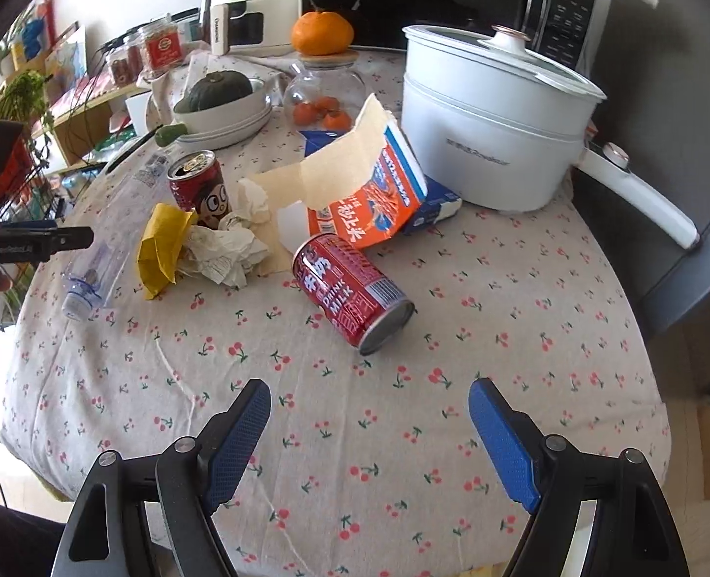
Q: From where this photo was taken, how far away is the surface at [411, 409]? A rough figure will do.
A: Depth: 8 in.
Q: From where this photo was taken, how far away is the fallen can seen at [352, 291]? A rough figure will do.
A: Depth: 8 in.
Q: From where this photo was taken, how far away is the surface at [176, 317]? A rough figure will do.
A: Depth: 9 in.
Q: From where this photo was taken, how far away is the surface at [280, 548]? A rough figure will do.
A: Depth: 5 in.
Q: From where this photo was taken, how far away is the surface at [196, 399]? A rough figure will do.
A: Depth: 8 in.
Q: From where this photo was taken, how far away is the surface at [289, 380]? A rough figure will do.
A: Depth: 8 in.
